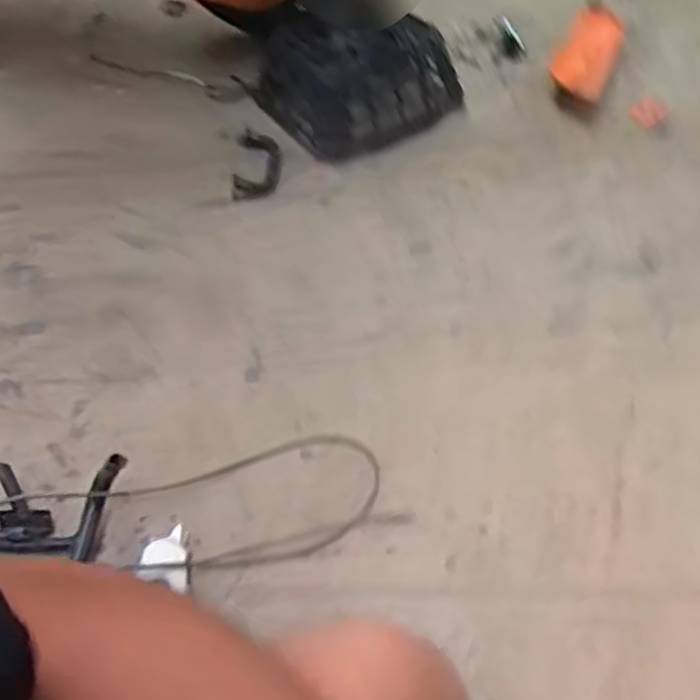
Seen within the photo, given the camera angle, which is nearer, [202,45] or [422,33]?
[422,33]

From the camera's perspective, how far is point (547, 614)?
31.14 inches

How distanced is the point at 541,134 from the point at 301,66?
0.432 m

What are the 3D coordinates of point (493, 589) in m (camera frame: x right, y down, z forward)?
(0.164, 0.274, 0.808)

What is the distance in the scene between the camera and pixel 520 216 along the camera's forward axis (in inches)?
45.66

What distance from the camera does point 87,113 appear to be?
1.294m

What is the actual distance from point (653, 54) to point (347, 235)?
833mm

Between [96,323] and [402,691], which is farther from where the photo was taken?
[96,323]

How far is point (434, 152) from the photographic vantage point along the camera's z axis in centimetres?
124.2

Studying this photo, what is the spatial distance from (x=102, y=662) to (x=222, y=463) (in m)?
0.661

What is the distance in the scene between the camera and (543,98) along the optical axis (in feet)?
4.538

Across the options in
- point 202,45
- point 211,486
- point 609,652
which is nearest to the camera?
point 609,652

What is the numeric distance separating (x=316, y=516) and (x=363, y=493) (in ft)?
0.204

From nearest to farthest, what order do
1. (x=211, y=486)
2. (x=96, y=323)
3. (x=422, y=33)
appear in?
(x=211, y=486)
(x=96, y=323)
(x=422, y=33)

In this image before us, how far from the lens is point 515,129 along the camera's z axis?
4.341ft

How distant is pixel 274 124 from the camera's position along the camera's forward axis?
1221mm

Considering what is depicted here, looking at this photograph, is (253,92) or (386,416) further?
(253,92)

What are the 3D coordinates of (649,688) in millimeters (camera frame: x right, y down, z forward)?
(325, 369, 731)

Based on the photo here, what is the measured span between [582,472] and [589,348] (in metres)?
0.202

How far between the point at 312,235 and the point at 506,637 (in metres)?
0.640

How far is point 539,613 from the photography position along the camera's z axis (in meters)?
0.791

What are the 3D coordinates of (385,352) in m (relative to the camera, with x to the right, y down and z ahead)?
(0.052, 0.005, 1.034)

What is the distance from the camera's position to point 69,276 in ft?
3.704
